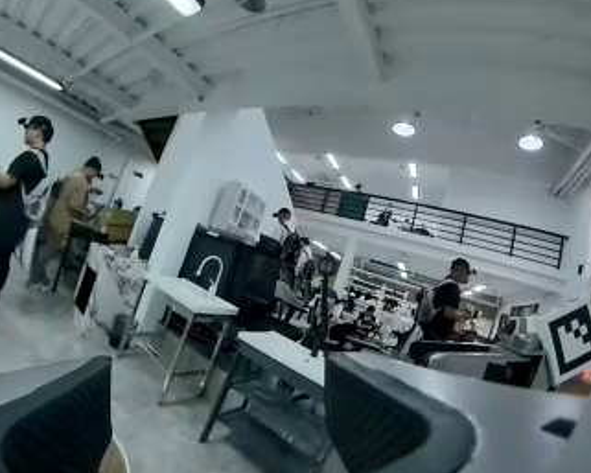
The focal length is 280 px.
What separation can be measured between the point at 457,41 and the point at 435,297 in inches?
97.40

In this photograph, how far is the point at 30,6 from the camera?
158.5 centimetres

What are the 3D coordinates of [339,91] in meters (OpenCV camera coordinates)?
(0.397, -1.164, 2.147)

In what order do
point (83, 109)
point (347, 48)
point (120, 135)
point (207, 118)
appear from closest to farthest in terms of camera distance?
point (347, 48), point (207, 118), point (83, 109), point (120, 135)

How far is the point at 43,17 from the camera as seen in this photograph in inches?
70.53

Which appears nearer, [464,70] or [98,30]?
[464,70]

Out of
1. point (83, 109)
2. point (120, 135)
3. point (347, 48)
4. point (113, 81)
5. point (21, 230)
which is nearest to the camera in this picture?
point (21, 230)

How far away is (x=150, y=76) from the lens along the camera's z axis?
286.5 centimetres

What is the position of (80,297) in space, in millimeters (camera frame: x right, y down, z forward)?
(-1998, 617, 2105)

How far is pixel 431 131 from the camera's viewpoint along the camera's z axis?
20.372 feet

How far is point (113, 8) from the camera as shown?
168.2 centimetres

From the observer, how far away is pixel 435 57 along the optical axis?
1826 mm

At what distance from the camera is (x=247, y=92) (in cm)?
258.7

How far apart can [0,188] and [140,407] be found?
6.409 feet

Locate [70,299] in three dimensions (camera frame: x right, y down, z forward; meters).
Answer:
(-2.545, 0.780, 2.520)

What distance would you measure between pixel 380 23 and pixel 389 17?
8.1 centimetres

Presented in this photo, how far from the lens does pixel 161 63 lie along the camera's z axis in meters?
2.294

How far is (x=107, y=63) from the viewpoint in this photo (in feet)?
8.986

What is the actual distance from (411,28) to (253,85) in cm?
154.6

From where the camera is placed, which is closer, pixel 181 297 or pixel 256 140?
pixel 181 297

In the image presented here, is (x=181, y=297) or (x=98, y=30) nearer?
(x=181, y=297)

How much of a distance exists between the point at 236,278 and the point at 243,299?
0.384 metres

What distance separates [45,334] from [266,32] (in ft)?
10.319
